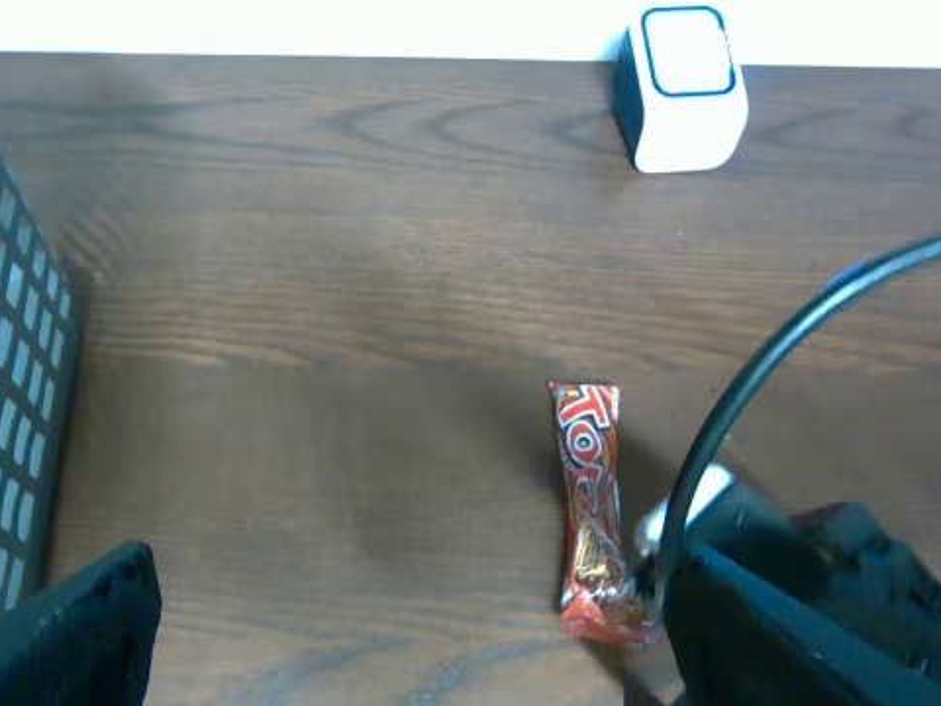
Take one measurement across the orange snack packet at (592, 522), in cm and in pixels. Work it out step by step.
Real size: about 16.6 cm
Endpoints: (569, 384), (614, 644)
Size in the image = sqrt((614 - 569)^2 + (644 - 384)^2) = 264 px
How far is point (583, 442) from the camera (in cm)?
40.9
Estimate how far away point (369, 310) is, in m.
0.485
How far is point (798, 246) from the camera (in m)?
0.521
